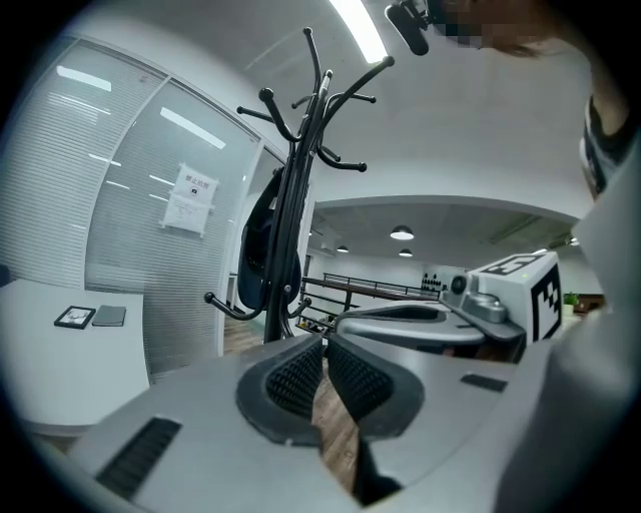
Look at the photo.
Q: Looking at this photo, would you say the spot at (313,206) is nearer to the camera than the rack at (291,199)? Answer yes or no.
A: no
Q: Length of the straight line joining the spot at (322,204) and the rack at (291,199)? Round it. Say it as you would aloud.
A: seven feet
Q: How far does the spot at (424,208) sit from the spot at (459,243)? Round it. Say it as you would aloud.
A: five feet
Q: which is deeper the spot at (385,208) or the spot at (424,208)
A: the spot at (385,208)
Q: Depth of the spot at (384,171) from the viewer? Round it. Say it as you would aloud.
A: six feet
